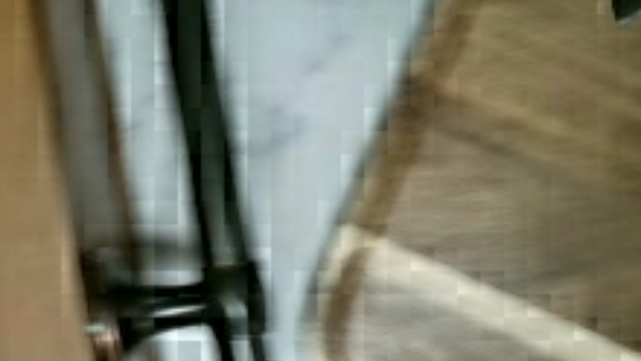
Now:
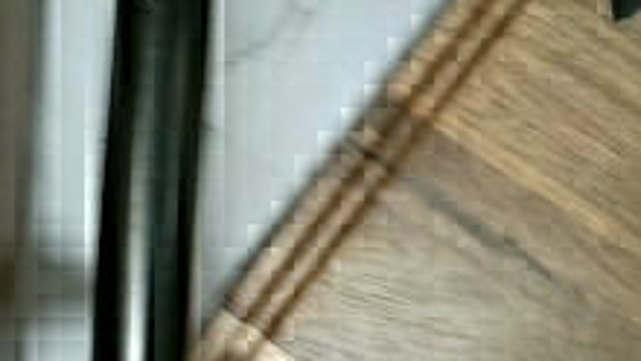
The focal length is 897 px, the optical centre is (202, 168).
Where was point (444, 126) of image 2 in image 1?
[451, 86]
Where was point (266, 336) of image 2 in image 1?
[378, 234]
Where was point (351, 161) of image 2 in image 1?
[399, 118]
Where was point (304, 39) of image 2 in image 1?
[355, 54]
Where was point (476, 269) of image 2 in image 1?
[490, 167]
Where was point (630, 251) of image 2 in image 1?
[577, 137]
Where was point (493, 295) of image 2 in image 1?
[504, 181]
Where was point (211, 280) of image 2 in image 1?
[329, 214]
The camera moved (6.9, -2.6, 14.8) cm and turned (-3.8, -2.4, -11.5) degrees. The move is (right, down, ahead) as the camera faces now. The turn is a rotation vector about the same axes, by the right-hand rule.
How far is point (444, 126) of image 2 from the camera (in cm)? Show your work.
Match in image 1: (451, 86)
Lens distortion: small
Corrected for the turn = (451, 86) rotated by (3.8, 2.4, 11.5) degrees = (511, 81)
Shift in x = 511 − 444 = 67 px
Pixels from centre = 511 − 202 = 309 px
Depth = (focal length × move right − pixels from centre × move ahead) ÷ shift = (897 × 6.9 − 309 × 14.8) ÷ 67 = (6189.3 − 4573.2) ÷ 67 = 1616.1 ÷ 67 = 24.1 cm
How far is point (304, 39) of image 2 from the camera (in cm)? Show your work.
Match in image 1: (355, 54)
Lens distortion: small
Corrected for the turn = (355, 54) rotated by (3.8, 2.4, 11.5) degrees = (422, 29)
Shift in x = 422 − 304 = 118 px
Pixels from centre = 422 − 202 = 220 px
Depth = (focal length × move right − pixels from centre × move ahead) ÷ shift = (897 × 6.9 − 220 × 14.8) ÷ 118 = (6189.3 − 3256) ÷ 118 = 2933.3 ÷ 118 = 24.9 cm
